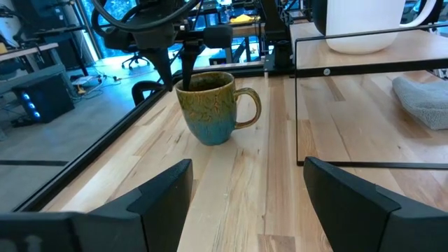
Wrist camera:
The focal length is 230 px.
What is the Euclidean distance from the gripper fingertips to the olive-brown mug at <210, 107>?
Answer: Approximately 26.6 cm.
